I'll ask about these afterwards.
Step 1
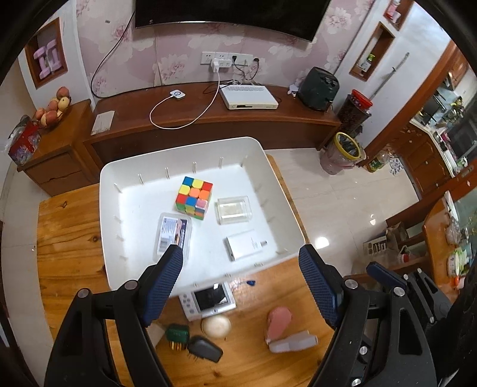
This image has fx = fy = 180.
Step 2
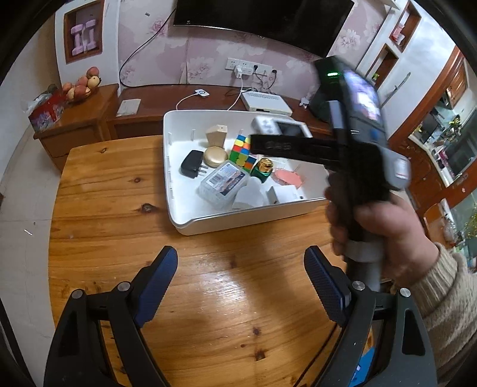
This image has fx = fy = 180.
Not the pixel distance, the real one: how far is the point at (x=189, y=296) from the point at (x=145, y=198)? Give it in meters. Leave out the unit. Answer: 0.186
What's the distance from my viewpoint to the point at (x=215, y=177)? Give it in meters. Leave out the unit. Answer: 0.327
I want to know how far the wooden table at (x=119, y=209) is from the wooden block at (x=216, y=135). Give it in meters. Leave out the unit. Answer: 0.240
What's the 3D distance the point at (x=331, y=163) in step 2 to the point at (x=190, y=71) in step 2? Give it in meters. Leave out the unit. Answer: 1.237
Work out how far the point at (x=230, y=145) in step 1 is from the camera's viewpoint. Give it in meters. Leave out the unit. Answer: 0.346
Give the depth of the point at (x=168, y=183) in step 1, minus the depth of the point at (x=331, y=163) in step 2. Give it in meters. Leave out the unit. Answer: 0.243
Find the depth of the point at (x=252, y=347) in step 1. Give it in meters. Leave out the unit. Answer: 0.252
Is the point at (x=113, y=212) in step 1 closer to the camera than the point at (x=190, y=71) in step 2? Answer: Yes
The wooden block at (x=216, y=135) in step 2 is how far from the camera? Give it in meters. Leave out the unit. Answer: 0.364
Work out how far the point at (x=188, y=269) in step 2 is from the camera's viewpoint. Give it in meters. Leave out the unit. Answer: 0.267
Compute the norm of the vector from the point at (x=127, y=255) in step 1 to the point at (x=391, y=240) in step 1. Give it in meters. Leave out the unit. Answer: 1.480
